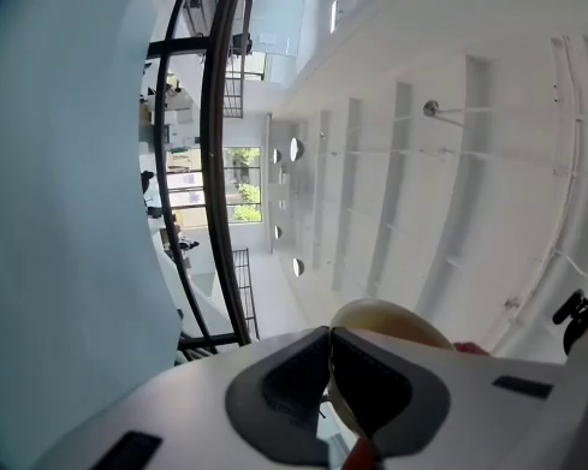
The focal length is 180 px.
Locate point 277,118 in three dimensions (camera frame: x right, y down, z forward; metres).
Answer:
(-0.752, -4.445, 6.320)

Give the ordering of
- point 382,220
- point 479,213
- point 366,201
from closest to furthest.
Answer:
point 479,213 < point 382,220 < point 366,201

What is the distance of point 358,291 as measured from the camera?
4.407 metres

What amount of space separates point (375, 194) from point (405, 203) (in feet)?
2.542

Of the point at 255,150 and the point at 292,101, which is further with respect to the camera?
the point at 255,150

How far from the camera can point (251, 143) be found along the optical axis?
6.985 m

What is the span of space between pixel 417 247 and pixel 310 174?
436.0 centimetres

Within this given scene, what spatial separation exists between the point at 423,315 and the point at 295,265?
3329mm

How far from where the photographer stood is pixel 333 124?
455.9 cm

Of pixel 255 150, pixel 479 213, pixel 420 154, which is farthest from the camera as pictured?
pixel 255 150

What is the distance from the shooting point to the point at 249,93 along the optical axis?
4.486m

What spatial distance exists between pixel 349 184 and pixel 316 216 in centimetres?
182.0

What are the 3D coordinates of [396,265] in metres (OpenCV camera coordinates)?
(2.016, 0.603, 3.202)

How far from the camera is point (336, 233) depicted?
198.22 inches

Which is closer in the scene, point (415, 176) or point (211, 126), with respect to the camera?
point (211, 126)

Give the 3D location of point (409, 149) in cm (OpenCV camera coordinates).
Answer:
(195.0, -151.7, 257.8)

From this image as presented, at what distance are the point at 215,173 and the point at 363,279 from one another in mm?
4235

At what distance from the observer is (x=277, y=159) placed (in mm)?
6110

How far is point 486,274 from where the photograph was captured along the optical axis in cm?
146.0

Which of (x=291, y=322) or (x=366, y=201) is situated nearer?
(x=366, y=201)

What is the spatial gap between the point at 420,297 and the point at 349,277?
2496 mm

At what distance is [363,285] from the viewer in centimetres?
415.1

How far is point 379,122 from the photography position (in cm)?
309.1
